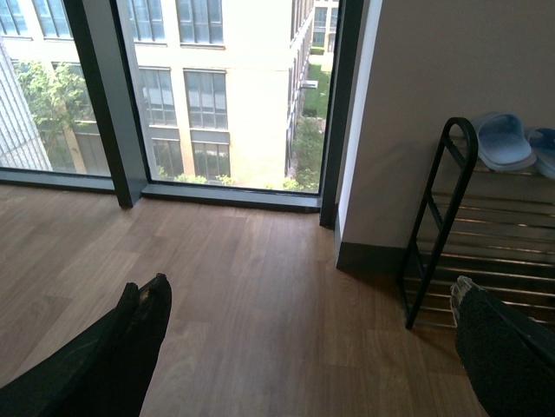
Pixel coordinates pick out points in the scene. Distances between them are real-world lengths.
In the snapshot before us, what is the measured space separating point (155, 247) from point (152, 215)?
206 millimetres

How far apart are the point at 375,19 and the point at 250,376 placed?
0.818 m

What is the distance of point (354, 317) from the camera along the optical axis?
3.000ft

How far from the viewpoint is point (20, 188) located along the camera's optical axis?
1500 millimetres

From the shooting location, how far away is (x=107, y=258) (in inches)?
44.29

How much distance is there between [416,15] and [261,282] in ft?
2.462

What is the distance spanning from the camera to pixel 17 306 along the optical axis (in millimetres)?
957

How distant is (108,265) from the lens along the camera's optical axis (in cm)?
109.8

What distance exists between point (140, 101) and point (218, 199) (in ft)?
1.533

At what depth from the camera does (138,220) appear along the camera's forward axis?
1.291 meters

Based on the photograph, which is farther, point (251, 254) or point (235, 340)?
point (251, 254)

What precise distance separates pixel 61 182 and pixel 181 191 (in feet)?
1.815

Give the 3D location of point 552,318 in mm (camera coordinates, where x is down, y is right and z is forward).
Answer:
(263, 689, 856)

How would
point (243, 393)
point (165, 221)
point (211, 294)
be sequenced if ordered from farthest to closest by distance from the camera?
point (165, 221) > point (211, 294) > point (243, 393)

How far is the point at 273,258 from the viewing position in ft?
3.616

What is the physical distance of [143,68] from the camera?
1244 millimetres

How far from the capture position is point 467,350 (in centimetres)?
9.1

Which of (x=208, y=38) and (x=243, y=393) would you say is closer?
(x=243, y=393)

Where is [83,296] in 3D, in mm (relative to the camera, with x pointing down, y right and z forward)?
(240, -556, 987)

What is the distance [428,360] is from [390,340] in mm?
94

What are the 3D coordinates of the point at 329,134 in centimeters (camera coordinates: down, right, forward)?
(-25.6, 16.9, 112.5)

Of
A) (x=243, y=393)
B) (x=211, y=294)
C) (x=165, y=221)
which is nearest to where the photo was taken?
(x=243, y=393)
